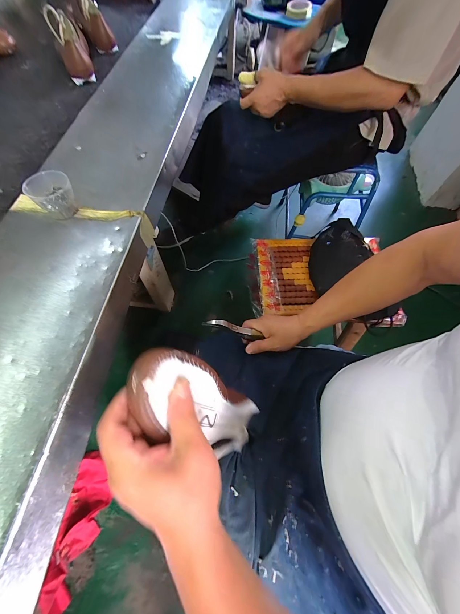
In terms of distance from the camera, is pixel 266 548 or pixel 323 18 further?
pixel 323 18

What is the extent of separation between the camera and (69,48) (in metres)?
0.603

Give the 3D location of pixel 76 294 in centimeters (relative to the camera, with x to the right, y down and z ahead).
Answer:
(-22.1, -1.8, 34.8)

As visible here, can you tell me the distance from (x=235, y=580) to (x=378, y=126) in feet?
2.905

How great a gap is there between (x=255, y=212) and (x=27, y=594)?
4.252 ft

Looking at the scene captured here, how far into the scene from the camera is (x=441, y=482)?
201 millimetres

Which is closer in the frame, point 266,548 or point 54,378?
point 54,378

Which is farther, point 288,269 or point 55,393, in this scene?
point 288,269

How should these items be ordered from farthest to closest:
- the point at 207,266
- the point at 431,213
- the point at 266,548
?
the point at 431,213 > the point at 207,266 > the point at 266,548

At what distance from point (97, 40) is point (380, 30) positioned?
0.778 metres

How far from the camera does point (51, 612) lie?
0.623m

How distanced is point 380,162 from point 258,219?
0.687 m

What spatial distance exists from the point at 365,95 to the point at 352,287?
471 mm

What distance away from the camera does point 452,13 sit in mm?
435

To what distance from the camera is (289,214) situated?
1.150 m

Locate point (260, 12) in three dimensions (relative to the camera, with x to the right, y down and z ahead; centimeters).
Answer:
(12.0, -114.8, 94.8)

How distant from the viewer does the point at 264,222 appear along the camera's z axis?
1.227 meters

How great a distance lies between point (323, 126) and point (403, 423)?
0.731 meters

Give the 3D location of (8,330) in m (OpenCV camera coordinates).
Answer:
(-0.294, 0.031, 0.323)

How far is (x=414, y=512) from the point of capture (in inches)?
8.19

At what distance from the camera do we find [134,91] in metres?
0.568

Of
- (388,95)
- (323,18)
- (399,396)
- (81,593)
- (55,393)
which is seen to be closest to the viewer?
(399,396)

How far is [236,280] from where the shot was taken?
1.105 m
